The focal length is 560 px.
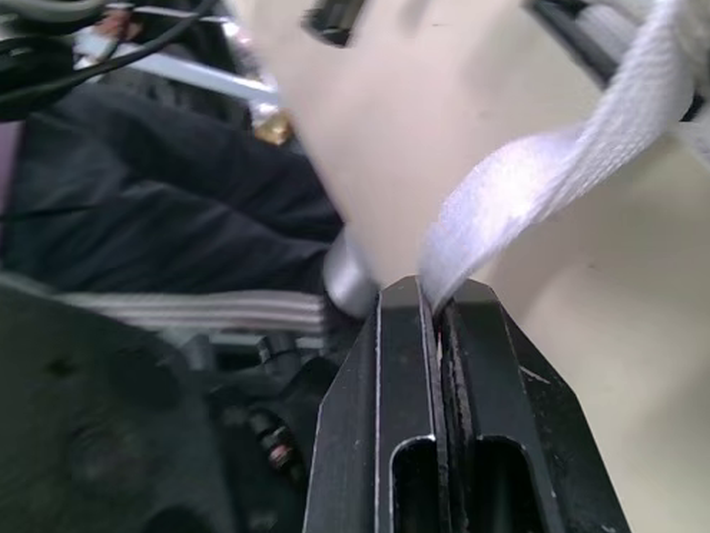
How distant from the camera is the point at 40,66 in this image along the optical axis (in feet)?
0.875

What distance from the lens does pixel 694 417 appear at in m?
0.120

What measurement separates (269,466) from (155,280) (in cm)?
45.1

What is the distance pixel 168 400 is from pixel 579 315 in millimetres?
166

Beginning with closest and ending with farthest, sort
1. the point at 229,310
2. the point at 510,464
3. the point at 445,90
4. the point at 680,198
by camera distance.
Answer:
the point at 510,464 < the point at 680,198 < the point at 445,90 < the point at 229,310

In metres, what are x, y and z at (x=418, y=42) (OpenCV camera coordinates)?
(0.022, -0.078, 0.191)

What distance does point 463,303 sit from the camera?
0.264ft

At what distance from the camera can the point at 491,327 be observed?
75mm

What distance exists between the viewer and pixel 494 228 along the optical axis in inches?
2.98

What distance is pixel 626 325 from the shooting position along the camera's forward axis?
0.132 m

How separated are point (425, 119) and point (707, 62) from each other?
0.133 m

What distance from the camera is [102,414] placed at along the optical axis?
211 millimetres

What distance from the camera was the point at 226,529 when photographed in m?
0.211

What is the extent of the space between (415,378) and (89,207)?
0.610 metres

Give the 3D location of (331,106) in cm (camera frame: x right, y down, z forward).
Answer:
(-1.0, -6.5, 22.8)

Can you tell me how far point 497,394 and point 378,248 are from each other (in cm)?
13.8

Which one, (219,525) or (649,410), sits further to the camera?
(219,525)

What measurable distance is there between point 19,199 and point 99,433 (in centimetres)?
44.4

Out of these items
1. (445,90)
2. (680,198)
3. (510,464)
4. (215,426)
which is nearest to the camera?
(510,464)

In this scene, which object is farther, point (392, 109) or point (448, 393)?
point (392, 109)

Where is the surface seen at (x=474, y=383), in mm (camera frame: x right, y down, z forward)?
(14, 14, 67)

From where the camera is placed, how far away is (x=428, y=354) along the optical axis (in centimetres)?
7.2
